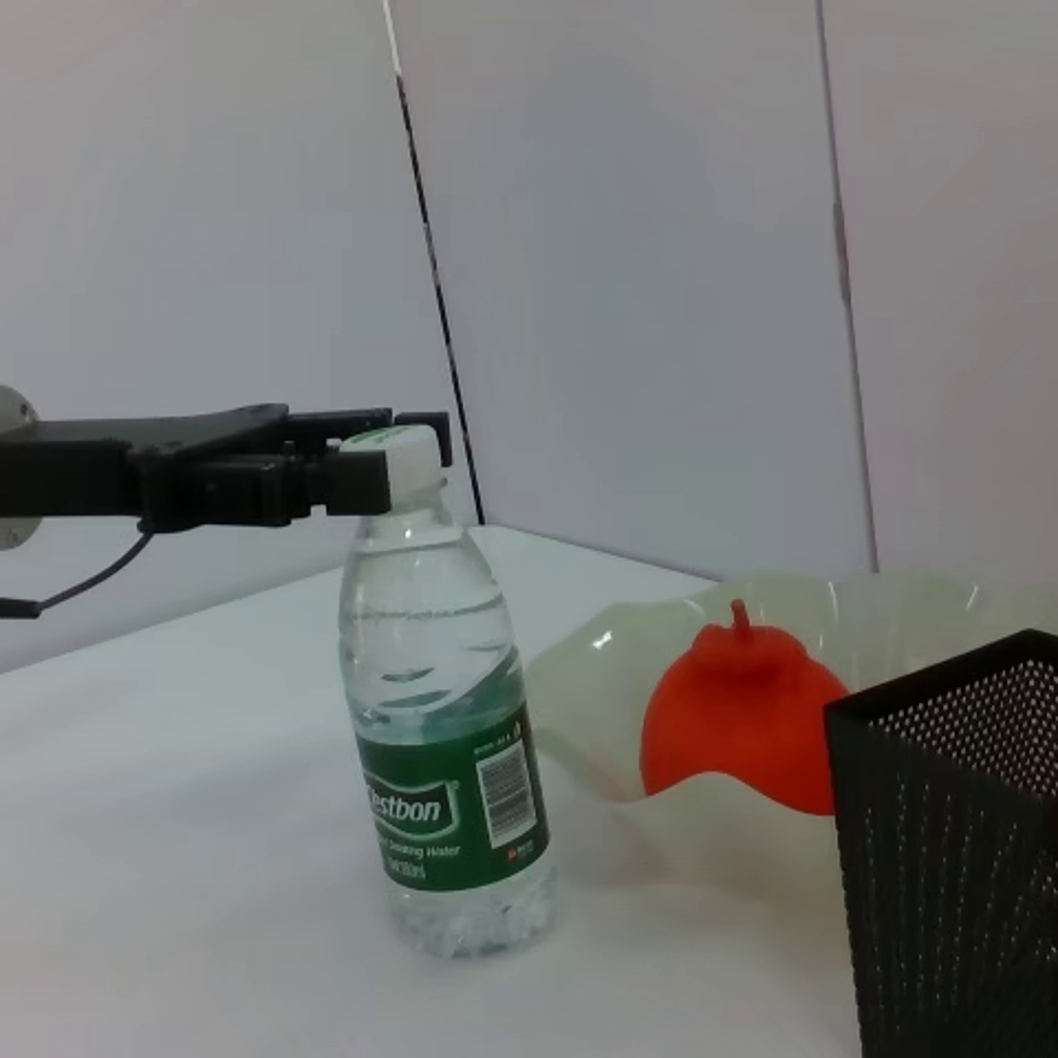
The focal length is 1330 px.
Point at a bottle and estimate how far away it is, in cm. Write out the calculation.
Pixel: (435, 688)
Opposite edges: (383, 431), (488, 954)
Span in pixels = √((488 - 383)² + (954 - 431)²) = 533 px
Real span ≈ 17.8 cm
Distance = focal length · real span / span in pixels = 1330 · 17.8 / 533 = 44.4 cm
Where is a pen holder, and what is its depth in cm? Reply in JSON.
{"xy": [968, 816], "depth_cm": 29.4}
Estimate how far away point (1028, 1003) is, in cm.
29.6
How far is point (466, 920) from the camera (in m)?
0.444
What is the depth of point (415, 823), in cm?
43.6
